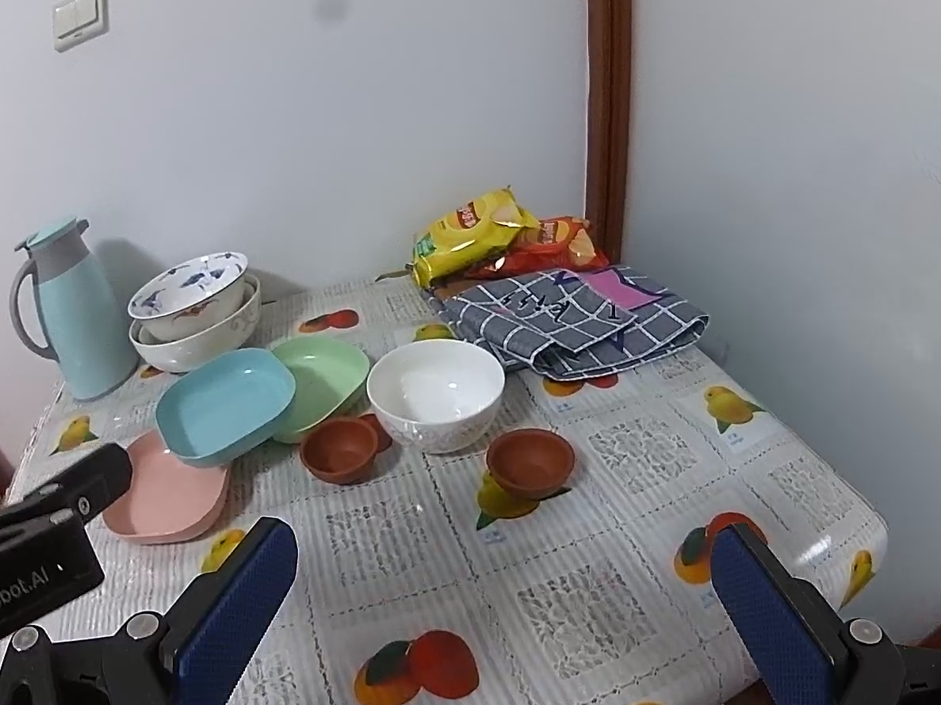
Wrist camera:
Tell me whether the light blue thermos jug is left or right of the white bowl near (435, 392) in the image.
left
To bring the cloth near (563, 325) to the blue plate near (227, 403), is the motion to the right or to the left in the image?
left
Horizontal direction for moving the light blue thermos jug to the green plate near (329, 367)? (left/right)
right
